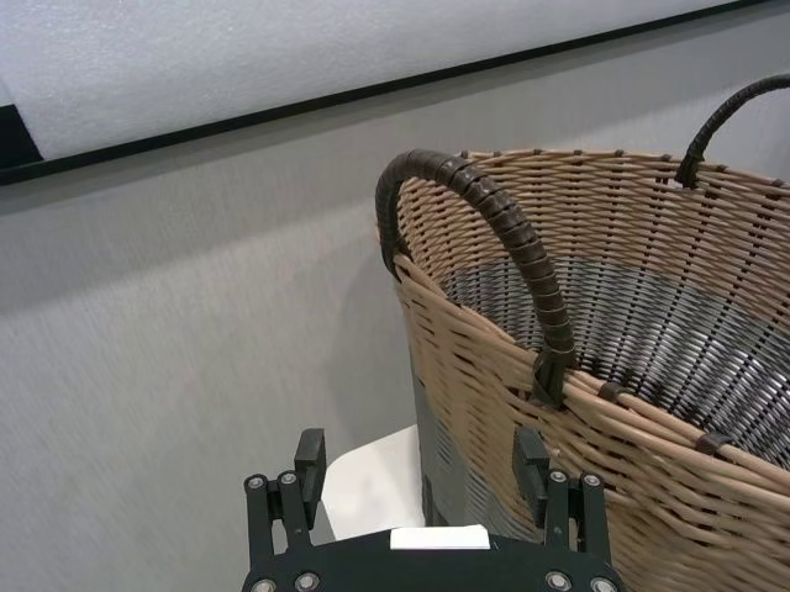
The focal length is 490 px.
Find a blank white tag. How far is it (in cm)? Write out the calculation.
Position in the image: (451, 537)
Opposite edges: (390, 537), (488, 537)
Apparent size = 488 − 390 = 98 px
Physical size ≈ 2.2 cm
Depth = focal length × physical size ÷ apparent size = 490 × 2.2 ÷ 98 = 11.0 cm
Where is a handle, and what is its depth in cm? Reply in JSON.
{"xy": [451, 172], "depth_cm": 18.9}
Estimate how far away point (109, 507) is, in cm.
58.4
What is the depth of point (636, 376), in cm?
53.6
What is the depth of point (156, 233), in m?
0.487
